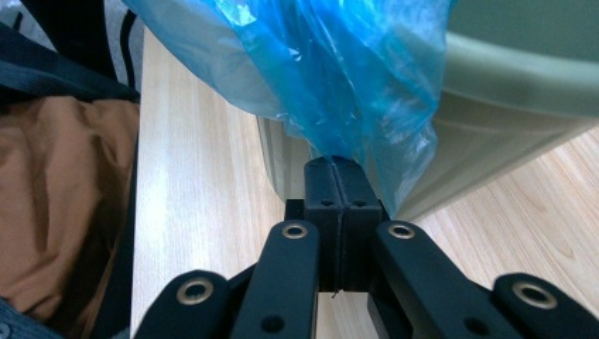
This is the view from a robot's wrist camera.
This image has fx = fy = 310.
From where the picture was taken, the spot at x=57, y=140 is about 28.0 cm away.
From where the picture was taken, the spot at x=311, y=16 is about 7.7 cm away.
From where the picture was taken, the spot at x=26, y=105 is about 32.3 cm away.
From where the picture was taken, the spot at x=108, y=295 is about 25.1 cm away.
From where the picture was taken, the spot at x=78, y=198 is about 25.0 cm away.
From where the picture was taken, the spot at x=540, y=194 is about 28.7 cm away.
